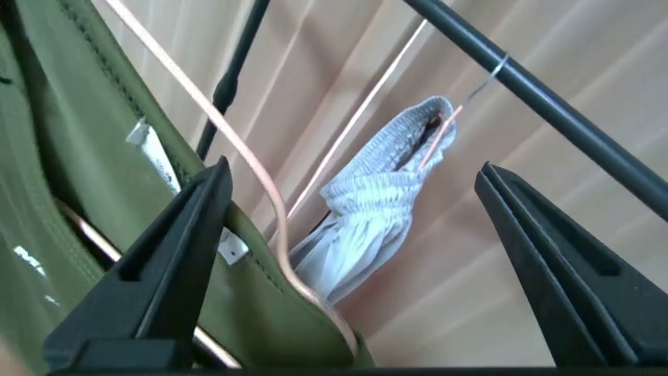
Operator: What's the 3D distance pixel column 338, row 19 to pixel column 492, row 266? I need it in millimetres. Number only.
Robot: 507
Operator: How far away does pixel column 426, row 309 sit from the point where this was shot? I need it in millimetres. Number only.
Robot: 727
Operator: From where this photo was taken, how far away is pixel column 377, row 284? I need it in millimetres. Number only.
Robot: 779
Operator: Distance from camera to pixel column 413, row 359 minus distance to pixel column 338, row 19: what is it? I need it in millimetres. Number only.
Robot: 235
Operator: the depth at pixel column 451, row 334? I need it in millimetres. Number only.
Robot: 718
